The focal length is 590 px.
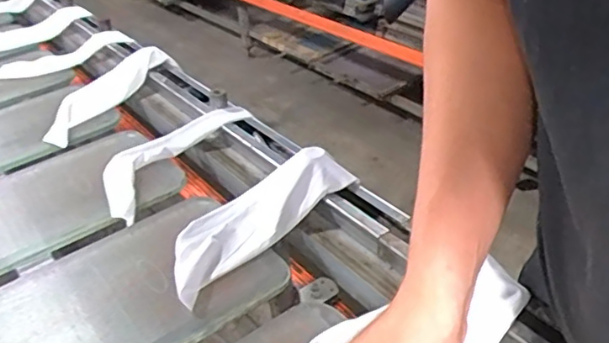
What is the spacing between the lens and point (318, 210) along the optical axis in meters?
0.652

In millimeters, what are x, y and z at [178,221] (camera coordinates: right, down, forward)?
(-146, 58, 682)

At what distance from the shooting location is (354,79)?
99.96 inches

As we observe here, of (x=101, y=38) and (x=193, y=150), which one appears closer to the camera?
(x=193, y=150)

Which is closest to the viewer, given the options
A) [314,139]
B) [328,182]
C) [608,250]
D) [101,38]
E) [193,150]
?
[608,250]

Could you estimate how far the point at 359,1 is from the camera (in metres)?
2.838

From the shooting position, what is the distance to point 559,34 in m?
0.245

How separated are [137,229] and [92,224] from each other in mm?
59

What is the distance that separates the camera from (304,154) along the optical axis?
26.71 inches

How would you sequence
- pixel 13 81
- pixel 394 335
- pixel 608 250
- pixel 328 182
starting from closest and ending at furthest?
pixel 608 250 < pixel 394 335 < pixel 328 182 < pixel 13 81

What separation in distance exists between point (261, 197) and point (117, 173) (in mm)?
222

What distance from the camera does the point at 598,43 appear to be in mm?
227

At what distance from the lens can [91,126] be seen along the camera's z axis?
0.898m

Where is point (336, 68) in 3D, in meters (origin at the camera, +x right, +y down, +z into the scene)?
(0.142, -0.462, 2.629)

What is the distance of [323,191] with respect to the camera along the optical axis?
653mm

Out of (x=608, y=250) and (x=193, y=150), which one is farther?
(x=193, y=150)

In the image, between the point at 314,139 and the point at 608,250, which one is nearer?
the point at 608,250

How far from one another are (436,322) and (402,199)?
1.698 meters

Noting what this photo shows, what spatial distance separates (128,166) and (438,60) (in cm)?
49.5

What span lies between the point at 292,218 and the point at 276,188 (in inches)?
1.74

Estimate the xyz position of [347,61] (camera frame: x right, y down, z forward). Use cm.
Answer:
(19.6, -49.8, 265.7)

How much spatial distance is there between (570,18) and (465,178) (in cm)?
17.2

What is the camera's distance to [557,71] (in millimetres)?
258
